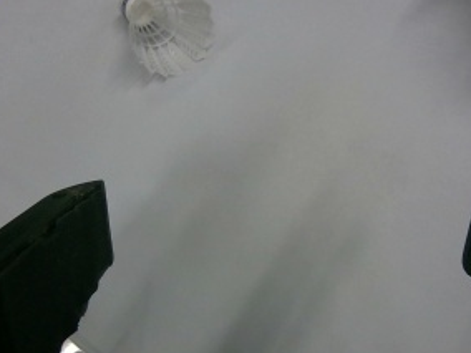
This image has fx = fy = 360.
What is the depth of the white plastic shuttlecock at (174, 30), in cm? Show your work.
Real size ~ 6.2 cm
Opposite edges: (130, 37), (210, 25)
Apparent size = sqrt((210 - 130)**2 + (37 - 25)**2) = 81 px
Distance = focal length * real size / apparent size = 360 * 6.2 / 81 = 27.6 cm
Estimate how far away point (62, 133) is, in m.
0.25
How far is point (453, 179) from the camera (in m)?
0.24
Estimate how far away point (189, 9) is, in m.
0.28
